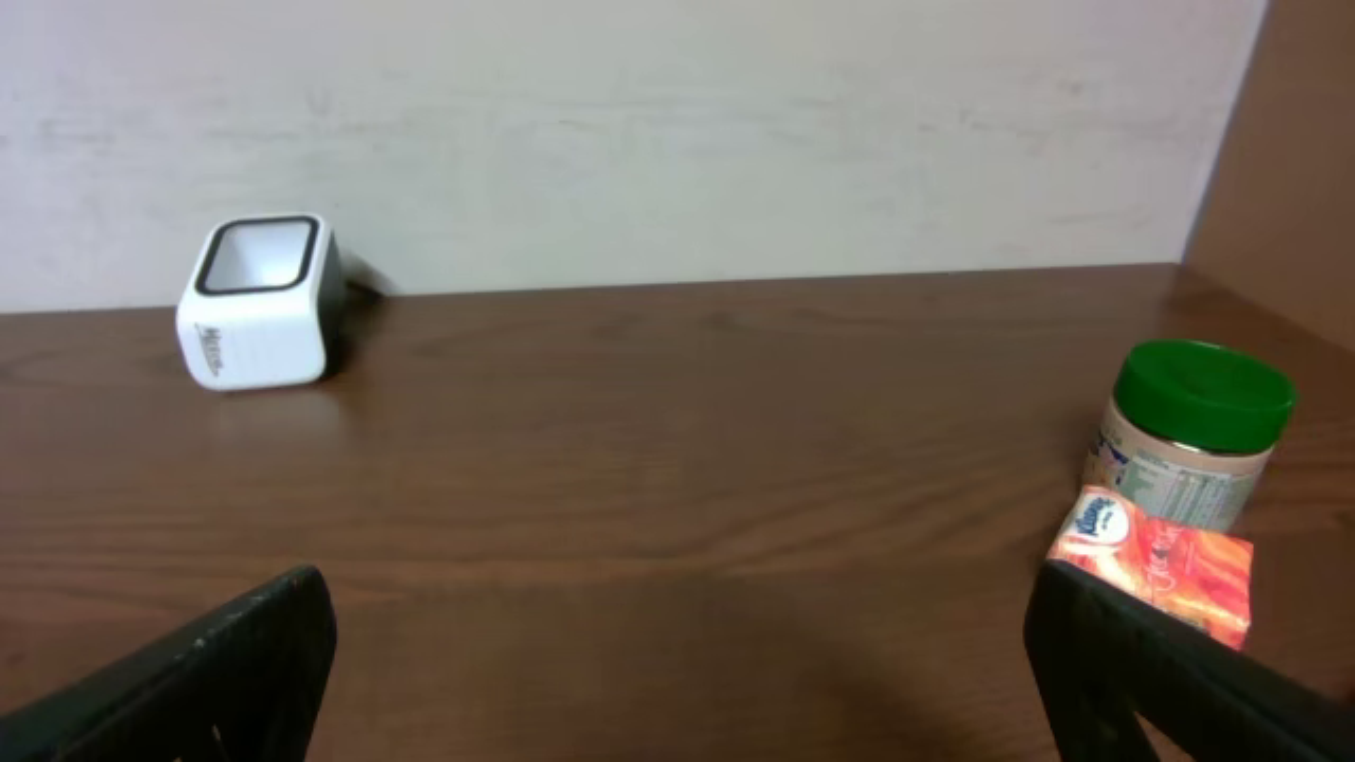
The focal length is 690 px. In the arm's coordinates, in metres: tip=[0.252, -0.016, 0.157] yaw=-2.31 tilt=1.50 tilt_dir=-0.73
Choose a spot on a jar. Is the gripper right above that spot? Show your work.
Jar: pixel (1201, 403)
Where the gripper would land: below the picture
Offset right in the picture: about 0.230 m
Offset up in the picture: about 0.196 m
Picture right, in the arm's axes = (cos(yaw), sin(yaw)) = (cos(-2.31), sin(-2.31)) = (-0.674, -0.739)
Picture up, in the arm's axes = (-sin(yaw), cos(yaw)) = (0.739, -0.674)
Move = offset right * picture right + offset up * picture up = 0.230 * (-0.674, -0.739) + 0.196 * (0.739, -0.674) = (-0.010, -0.302) m
New position = tip + move = (0.252, -0.016) + (-0.010, -0.302) = (0.242, -0.318) m
Length of the move = sqrt((-0.010)^2 + (-0.302)^2) = 0.302 m
Lined up (within 0.02 m)? 0.302 >= 0.02, so no
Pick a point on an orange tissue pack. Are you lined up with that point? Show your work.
Orange tissue pack: pixel (1178, 564)
Where the gripper would land: below the picture
Offset right in the picture: about 0.212 m
Offset up in the picture: about 0.156 m
Picture right, in the arm's axes = (cos(yaw), sin(yaw)) = (cos(-2.31), sin(-2.31)) = (-0.674, -0.739)
Picture up, in the arm's axes = (-sin(yaw), cos(yaw)) = (0.739, -0.674)
Move = offset right * picture right + offset up * picture up = 0.212 * (-0.674, -0.739) + 0.156 * (0.739, -0.674) = (-0.028, -0.262) m
New position = tip + move = (0.252, -0.016) + (-0.028, -0.262) = (0.224, -0.278) m
Length of the move = sqrt((-0.028)^2 + (-0.262)^2) = 0.263 m
Lined up (within 0.02 m)? 0.263 >= 0.02, so no
